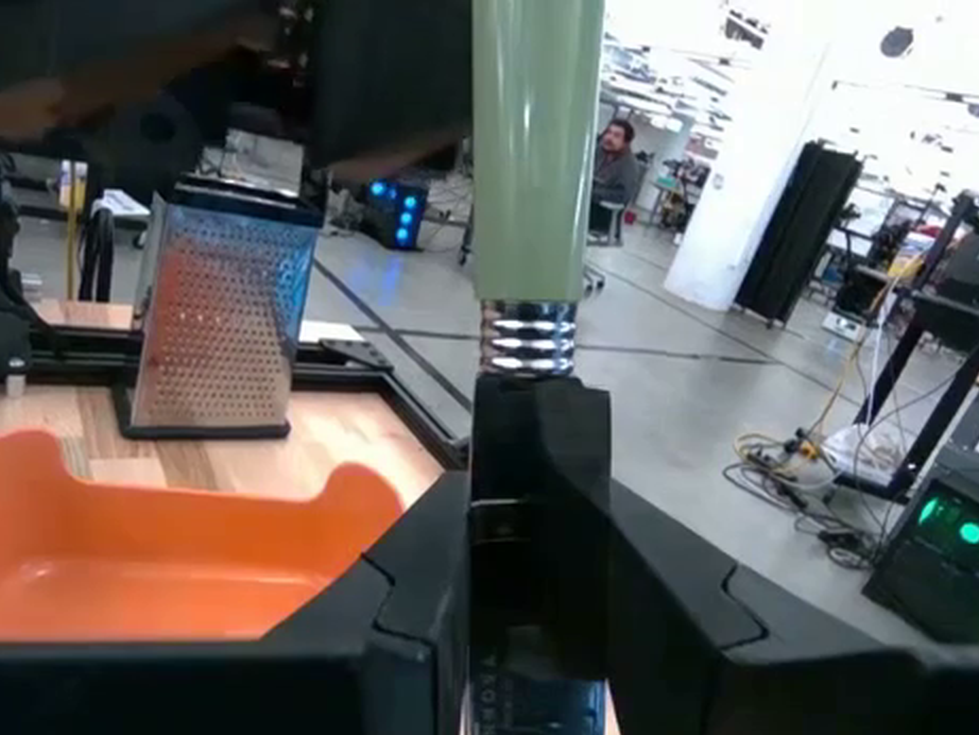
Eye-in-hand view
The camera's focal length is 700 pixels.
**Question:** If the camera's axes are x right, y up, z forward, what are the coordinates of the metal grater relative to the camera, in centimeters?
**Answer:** (-17.6, 5.4, 49.9)

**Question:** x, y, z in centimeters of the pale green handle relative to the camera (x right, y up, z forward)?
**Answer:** (0.9, 2.7, 8.0)

